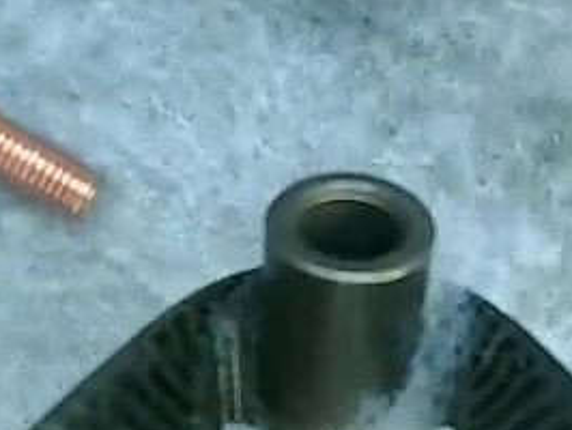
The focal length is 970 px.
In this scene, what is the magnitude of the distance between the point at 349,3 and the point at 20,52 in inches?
2.16

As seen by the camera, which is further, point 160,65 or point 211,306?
point 160,65

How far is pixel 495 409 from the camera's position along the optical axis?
10.3 cm

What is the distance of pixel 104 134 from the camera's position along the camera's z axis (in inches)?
6.56

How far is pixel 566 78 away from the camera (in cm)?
15.3

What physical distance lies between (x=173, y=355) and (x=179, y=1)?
0.07 meters

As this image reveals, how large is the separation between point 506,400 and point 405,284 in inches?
0.65

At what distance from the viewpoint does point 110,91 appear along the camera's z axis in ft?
0.54

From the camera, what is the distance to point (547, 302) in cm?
16.6

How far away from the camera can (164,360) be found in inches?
4.33

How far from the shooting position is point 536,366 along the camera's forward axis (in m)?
0.11

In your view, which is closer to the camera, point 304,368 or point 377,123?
point 304,368

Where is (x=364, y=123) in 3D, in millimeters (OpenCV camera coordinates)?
(13, -15, 160)

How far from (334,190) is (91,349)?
0.276ft

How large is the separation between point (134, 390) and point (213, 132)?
0.07 metres

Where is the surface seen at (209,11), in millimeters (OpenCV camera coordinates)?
(-12, -33, 158)

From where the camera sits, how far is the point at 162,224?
0.561 feet

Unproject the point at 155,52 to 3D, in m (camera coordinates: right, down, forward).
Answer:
(-0.021, -0.027, 0.161)

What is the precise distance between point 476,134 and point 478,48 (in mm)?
15

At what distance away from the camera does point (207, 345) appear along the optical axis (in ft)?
0.37

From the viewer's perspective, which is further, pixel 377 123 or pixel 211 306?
pixel 377 123
